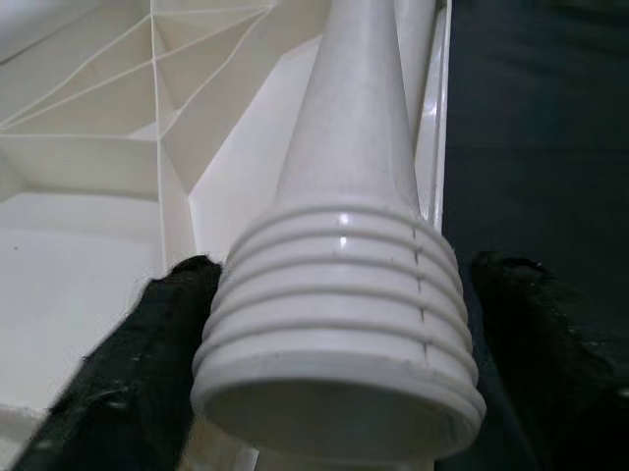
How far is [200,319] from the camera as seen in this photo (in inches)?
3.16

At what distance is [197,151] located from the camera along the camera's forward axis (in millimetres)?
188

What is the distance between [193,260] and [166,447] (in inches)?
1.48

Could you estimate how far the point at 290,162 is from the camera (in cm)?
9.3

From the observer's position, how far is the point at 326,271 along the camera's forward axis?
0.062m

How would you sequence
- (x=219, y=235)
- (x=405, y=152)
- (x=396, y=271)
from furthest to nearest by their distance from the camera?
(x=219, y=235) > (x=405, y=152) > (x=396, y=271)

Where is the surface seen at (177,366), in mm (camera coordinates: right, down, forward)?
(-24, 23, 69)

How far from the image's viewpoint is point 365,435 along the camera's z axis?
0.072m

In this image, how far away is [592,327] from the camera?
0.062m

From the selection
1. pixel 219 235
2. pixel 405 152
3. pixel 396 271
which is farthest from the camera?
pixel 219 235

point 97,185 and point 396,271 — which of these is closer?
point 396,271

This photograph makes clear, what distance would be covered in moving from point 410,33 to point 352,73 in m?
0.061

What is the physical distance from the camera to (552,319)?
0.066 metres

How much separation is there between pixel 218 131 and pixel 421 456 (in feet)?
0.573

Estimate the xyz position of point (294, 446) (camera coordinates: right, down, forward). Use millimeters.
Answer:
(-4, 41, 75)

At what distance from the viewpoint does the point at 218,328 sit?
6.7 cm

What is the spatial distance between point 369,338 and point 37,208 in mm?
195

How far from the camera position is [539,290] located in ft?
0.238

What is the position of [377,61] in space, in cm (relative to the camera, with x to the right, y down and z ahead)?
(1.7, -4.8, 11.0)

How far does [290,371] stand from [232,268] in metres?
0.024

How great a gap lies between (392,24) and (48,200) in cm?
17.4

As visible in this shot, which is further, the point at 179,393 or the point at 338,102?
the point at 338,102

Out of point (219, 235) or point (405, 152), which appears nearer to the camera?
point (405, 152)
